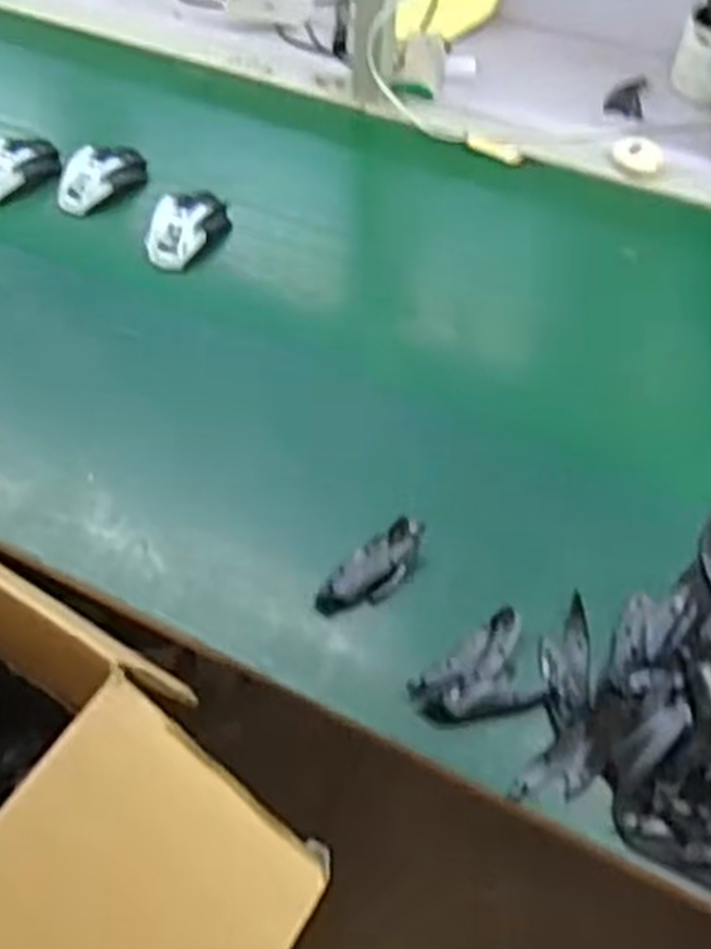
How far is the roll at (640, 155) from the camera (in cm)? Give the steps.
Edges: (609, 157), (665, 157)
True span: about 6.1 cm
Span in pixels = 665 - 609 = 56 px
Focal length: about 1030 px
Depth = focal length * true span / span in pixels = 1030 * 6.1 / 56 = 112.2 cm
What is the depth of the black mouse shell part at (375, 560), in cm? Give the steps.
Edges: (319, 613), (423, 526)
True span: about 10.4 cm
Span in pixels = sqrt((423 - 319)^2 + (613 - 526)^2) = 136 px
Depth = focal length * true span / span in pixels = 1030 * 10.4 / 136 = 78.8 cm
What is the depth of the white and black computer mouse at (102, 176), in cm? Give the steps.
Edges: (57, 204), (143, 158)
True span: about 10.8 cm
Span in pixels = sqrt((143 - 57)^2 + (204 - 158)^2) = 98 px
Depth = focal length * true span / span in pixels = 1030 * 10.8 / 98 = 113.5 cm
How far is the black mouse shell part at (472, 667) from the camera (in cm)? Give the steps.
Edges: (412, 704), (519, 614)
True span: about 10.0 cm
Span in pixels = sqrt((519 - 412)^2 + (704 - 614)^2) = 140 px
Depth = focal length * true span / span in pixels = 1030 * 10.0 / 140 = 73.6 cm
